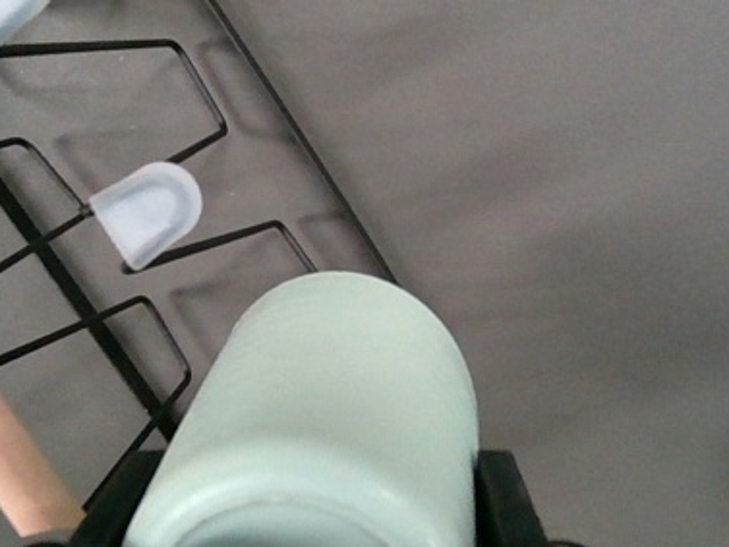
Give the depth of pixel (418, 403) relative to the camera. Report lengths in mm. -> 143 mm
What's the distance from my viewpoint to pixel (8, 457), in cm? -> 17.7 cm
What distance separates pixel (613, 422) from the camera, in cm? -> 35.4 cm
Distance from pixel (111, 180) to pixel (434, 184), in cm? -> 14.6 cm
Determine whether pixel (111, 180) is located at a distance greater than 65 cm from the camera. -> no
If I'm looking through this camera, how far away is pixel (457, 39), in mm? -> 311 mm
